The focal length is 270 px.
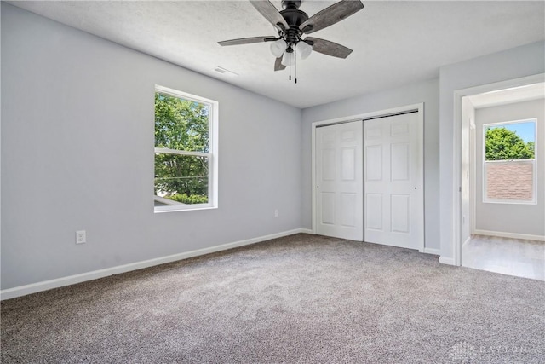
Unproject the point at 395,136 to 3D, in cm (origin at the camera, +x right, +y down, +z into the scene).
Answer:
(196, -72, 432)

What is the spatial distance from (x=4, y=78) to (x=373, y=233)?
4.89 metres

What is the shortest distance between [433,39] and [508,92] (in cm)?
251

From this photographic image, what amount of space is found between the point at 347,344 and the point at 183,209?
2624 mm

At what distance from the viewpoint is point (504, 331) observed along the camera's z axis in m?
1.83

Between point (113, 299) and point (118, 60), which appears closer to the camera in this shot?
point (113, 299)

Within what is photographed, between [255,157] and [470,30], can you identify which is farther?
[255,157]

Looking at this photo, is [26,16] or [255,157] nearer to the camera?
[26,16]

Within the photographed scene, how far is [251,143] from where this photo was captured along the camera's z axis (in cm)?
450

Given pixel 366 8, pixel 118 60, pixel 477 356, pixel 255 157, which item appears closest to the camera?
pixel 477 356

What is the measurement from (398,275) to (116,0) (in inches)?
147

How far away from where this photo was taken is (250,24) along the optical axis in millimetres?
2541

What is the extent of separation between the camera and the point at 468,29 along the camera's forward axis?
2619 millimetres

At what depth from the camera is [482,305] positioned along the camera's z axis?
7.27 feet

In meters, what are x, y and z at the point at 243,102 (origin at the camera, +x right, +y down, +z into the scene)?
(-0.47, -1.28, 4.37)

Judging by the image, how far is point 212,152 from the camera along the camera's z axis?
13.2 feet

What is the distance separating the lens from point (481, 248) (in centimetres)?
412

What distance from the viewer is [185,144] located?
370 centimetres

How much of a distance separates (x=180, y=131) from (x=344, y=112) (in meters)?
2.88

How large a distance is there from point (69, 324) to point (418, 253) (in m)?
4.02

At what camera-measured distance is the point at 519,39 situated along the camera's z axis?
2.80 meters

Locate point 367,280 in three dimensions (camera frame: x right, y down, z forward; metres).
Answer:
(0.98, 1.01, 2.80)

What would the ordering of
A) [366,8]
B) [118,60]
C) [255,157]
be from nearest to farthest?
[366,8], [118,60], [255,157]
